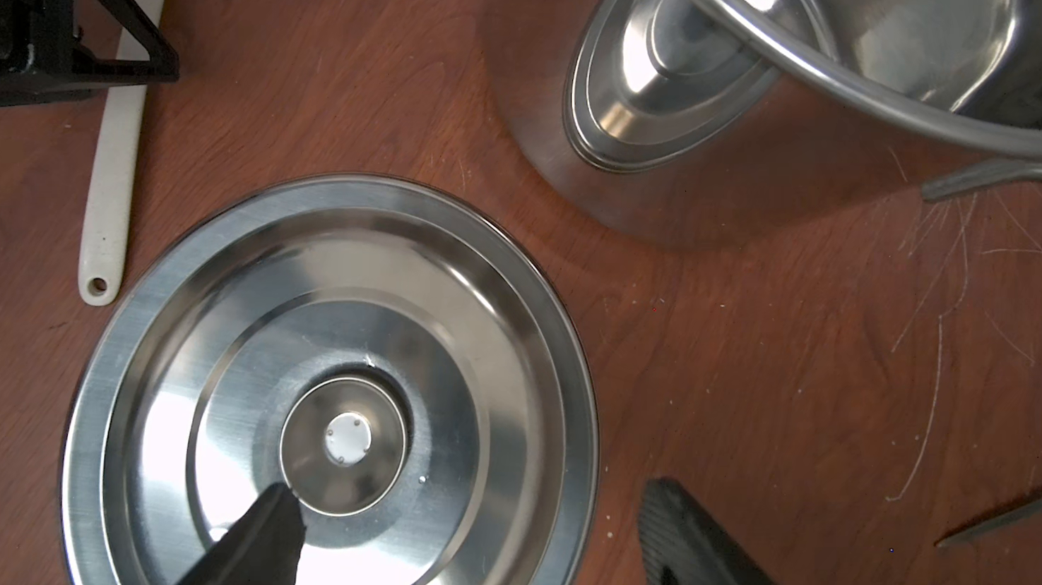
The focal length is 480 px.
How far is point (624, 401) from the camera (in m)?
0.27
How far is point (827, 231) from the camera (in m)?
0.31
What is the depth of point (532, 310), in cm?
26.6
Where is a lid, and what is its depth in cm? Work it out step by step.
Pixel: (345, 348)
Edges: (70, 421), (595, 421)
Span in pixels = 595 - 70 = 525 px
Real span: about 25.6 cm
Depth = focal length * real span / span in pixels = 480 * 25.6 / 525 = 23.4 cm
